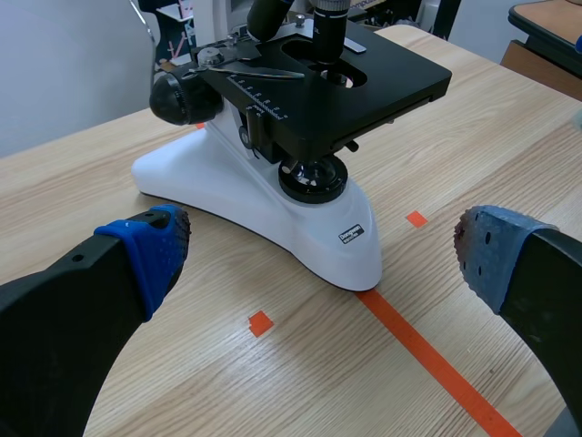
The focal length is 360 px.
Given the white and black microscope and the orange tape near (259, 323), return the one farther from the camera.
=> Probably the orange tape.
